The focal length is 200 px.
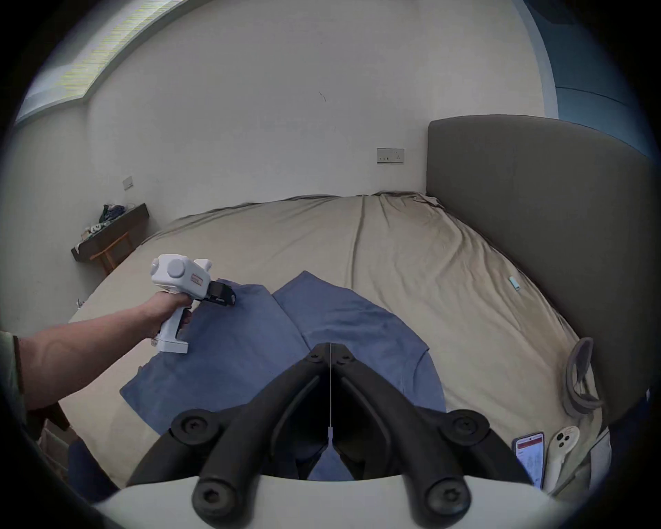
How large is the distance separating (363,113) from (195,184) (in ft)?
4.01

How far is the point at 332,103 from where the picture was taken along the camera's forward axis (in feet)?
2.89

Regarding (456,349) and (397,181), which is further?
(397,181)

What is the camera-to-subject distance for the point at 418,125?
0.93 meters

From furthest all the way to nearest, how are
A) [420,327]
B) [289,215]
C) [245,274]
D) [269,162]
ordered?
[269,162] > [289,215] > [245,274] > [420,327]

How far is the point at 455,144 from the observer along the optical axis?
2.308 feet

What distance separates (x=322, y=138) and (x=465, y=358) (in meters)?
1.21

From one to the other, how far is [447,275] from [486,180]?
0.47 meters

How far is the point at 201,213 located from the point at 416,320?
4.921 ft

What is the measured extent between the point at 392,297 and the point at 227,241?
0.69 meters

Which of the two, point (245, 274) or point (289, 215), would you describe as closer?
point (245, 274)

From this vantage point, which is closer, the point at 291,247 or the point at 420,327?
the point at 420,327

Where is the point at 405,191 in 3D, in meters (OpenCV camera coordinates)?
(0.497, -0.490, 1.181)

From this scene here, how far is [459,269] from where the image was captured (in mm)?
498

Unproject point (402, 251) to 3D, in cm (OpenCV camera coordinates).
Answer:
(22.9, -4.2, 59.5)

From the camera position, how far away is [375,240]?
66.3 centimetres

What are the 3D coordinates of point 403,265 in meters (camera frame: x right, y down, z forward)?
(0.211, -0.001, 0.539)

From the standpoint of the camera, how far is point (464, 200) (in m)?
0.74

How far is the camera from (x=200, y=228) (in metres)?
0.97

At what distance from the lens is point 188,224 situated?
3.505ft

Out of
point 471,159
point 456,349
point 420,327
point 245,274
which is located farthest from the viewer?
point 471,159

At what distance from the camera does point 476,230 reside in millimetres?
678

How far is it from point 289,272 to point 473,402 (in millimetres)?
526
